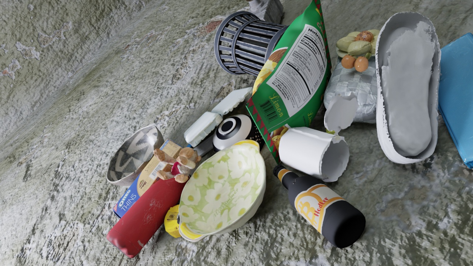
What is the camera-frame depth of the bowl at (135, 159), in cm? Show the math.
Edge pixels: (156, 126), (111, 183)
Actual size across the line of sight ≈ 18.8 cm
Size in pixels = √((156 − 111)² + (183 − 126)²) = 73 px
Focal length ≈ 340 px
Distance from the camera = focal length × actual size / size in pixels = 340 × 18.8 / 73 = 87.6 cm
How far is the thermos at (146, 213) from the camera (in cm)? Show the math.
Edge pixels: (176, 181), (118, 249)
Actual size across the line of sight ≈ 19.1 cm
Size in pixels = √((176 − 118)² + (249 − 181)²) = 89 px
Distance from the camera = focal length × actual size / size in pixels = 340 × 19.1 / 89 = 73.0 cm
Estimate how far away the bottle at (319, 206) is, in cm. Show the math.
Edge pixels: (273, 168), (358, 238)
Actual size across the line of sight ≈ 17.2 cm
Size in pixels = √((358 − 273)² + (238 − 168)²) = 110 px
Distance from the camera = focal length × actual size / size in pixels = 340 × 17.2 / 110 = 53.2 cm
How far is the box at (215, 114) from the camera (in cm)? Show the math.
Edge pixels: (189, 144), (249, 87)
Actual size across the line of sight ≈ 19.7 cm
Size in pixels = √((249 − 189)² + (144 − 87)²) = 83 px
Distance from the camera = focal length × actual size / size in pixels = 340 × 19.7 / 83 = 80.7 cm
